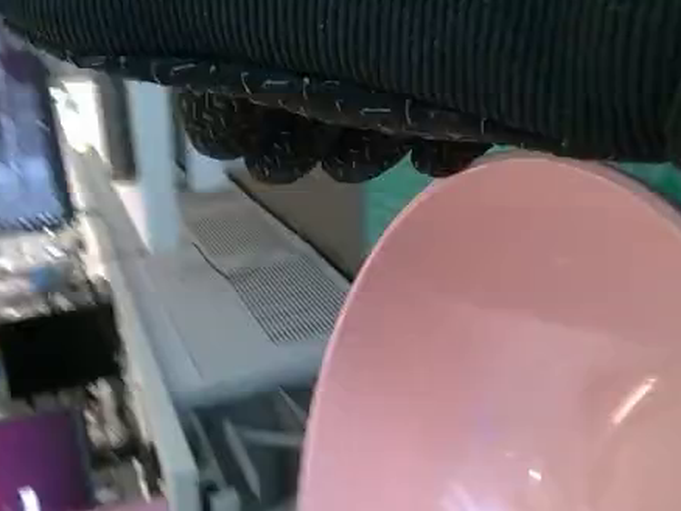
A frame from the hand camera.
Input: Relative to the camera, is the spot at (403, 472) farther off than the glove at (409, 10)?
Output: yep
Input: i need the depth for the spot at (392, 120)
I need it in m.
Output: 0.068 m
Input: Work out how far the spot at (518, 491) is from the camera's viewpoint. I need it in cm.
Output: 18.0 cm
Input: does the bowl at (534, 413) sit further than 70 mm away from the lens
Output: yep
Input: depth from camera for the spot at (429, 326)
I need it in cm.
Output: 17.5 cm
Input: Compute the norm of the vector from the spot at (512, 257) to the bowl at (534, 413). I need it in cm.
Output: 5.1 cm
